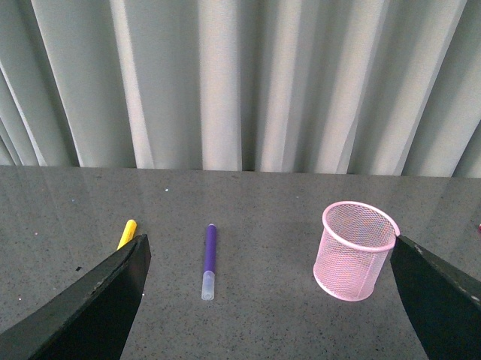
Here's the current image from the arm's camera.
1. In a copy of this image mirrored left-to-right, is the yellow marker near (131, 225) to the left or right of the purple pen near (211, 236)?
right
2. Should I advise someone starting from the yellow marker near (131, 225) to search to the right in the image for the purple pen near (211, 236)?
yes
